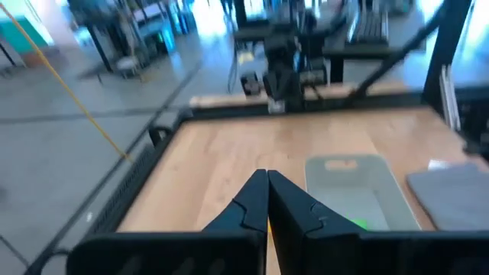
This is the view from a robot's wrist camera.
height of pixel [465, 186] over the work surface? Measured up from the work surface, pixel [465, 186] is at 1.6 centimetres.
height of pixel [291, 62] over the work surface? Measured up from the work surface, pixel [291, 62] is at 20.5 centimetres.
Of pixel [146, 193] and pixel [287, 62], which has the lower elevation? Of pixel [146, 193] and pixel [287, 62], pixel [146, 193] is lower.
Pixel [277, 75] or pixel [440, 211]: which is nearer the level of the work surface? Of pixel [277, 75] and pixel [440, 211], pixel [440, 211] is lower.
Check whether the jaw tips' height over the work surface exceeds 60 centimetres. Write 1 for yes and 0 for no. 0.
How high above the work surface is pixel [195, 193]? Relative to the work surface, the height of pixel [195, 193] is 0.0 centimetres.
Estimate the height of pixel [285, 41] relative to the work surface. Relative to the work surface, the height of pixel [285, 41] is 25.0 centimetres.
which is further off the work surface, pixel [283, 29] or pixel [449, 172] The one that's higher is pixel [283, 29].
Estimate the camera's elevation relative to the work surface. The lens's height over the work surface is 39.8 centimetres.
